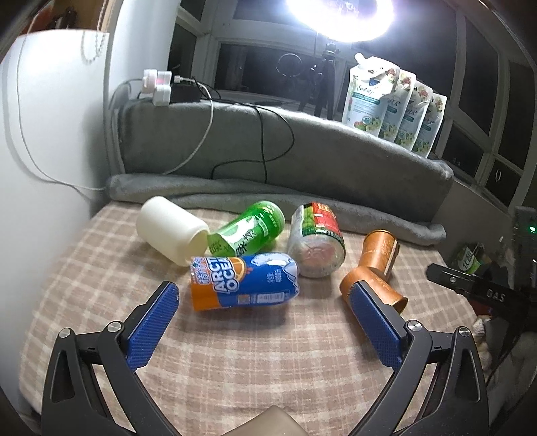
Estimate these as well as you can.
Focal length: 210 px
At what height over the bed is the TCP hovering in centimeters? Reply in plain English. The drop is 12.3 cm.
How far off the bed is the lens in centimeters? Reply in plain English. It's 22.7 cm up.
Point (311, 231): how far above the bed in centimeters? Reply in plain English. Its height is 7.7 cm.
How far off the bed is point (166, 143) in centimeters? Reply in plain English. Its height is 11.1 cm.
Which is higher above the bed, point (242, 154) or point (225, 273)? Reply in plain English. It's point (242, 154).
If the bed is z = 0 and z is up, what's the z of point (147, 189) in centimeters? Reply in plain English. It's 3.6 cm up.
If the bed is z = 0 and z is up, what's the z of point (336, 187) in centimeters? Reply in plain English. It's 7.2 cm up.
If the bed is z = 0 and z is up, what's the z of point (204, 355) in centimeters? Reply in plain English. Its height is 0.0 cm.
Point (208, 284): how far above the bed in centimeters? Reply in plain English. Its height is 5.2 cm.
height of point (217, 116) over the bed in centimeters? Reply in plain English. Its height is 17.3 cm.
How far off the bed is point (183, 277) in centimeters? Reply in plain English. Its height is 0.0 cm.
